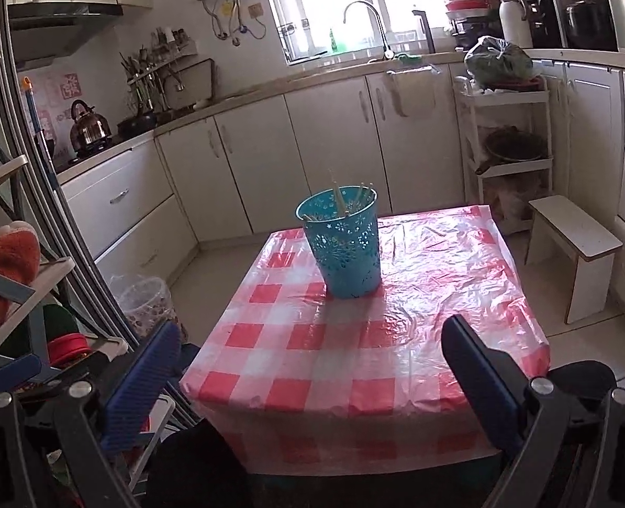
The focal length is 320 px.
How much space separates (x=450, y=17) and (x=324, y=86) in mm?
830

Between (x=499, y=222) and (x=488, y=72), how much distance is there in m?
0.611

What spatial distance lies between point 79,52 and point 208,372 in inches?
87.03

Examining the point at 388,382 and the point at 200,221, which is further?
the point at 200,221

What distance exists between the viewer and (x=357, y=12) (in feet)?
4.936

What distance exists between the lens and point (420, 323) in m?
0.453

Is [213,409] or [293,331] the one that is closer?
[213,409]

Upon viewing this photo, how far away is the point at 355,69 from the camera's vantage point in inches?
47.33

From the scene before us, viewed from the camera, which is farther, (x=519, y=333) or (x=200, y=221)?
(x=200, y=221)

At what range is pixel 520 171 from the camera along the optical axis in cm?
105.5

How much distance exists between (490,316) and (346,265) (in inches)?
9.42

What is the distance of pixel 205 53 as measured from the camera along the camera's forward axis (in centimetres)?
169.4

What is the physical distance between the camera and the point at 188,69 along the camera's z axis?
1721 mm

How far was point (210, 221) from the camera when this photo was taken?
5.740 ft

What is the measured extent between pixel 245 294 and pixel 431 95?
1.035 metres

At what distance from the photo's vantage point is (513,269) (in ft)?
1.551

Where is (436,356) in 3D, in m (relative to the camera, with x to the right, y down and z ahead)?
(0.163, 0.138, 0.390)

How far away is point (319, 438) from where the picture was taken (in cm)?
38.7

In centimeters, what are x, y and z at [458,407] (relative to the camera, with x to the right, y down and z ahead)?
(16.9, 18.2, 31.7)

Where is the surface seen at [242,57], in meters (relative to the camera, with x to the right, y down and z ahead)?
(-0.438, -1.211, 1.700)

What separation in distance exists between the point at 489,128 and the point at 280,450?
1.373 meters

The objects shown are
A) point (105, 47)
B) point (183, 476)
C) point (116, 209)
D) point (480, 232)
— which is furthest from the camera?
point (105, 47)

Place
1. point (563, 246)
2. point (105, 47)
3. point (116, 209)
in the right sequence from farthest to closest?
point (105, 47) > point (116, 209) > point (563, 246)
